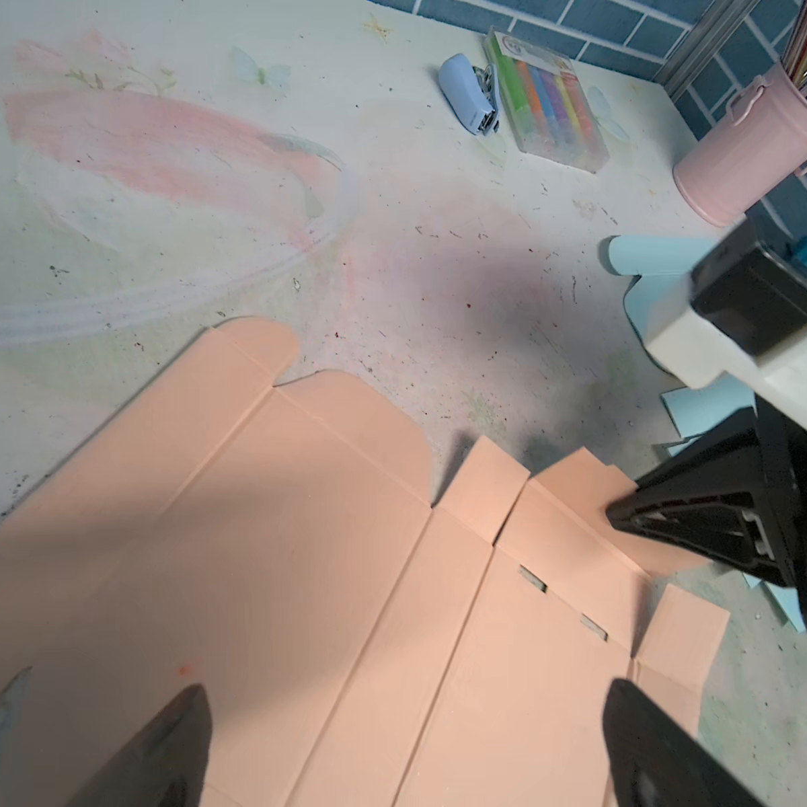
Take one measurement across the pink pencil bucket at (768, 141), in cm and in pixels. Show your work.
Real size ≈ 8.7 cm
Edge pixels: (720, 120), (780, 181)
Size in pixels = √((780 − 720)² + (181 − 120)²) = 86 px
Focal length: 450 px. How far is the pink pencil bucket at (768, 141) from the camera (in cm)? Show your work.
Distance = focal length × real size ÷ size in pixels = 450 × 8.7 ÷ 86 = 45.5 cm
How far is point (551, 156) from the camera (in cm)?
42.9
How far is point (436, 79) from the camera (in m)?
0.407
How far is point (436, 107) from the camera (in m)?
0.390
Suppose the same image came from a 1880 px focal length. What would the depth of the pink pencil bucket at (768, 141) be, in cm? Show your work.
Distance = focal length × real size ÷ size in pixels = 1880 × 8.7 ÷ 86 = 190.2 cm
